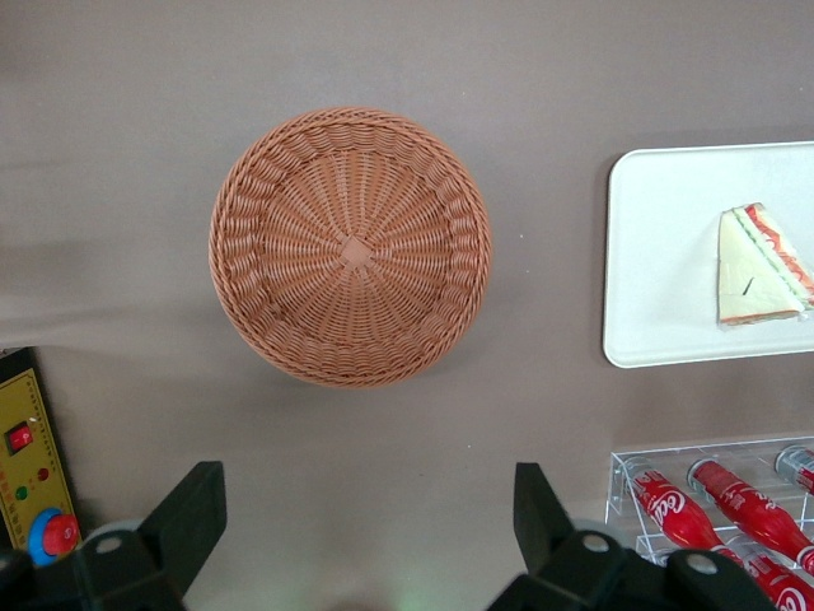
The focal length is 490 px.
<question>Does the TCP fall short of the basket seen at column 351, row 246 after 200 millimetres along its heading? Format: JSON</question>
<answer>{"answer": true}</answer>
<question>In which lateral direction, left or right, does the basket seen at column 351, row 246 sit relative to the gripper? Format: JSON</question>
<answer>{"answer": "left"}</answer>
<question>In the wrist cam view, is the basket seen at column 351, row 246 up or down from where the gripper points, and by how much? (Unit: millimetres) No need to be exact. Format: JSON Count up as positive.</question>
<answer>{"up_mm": 60}</answer>
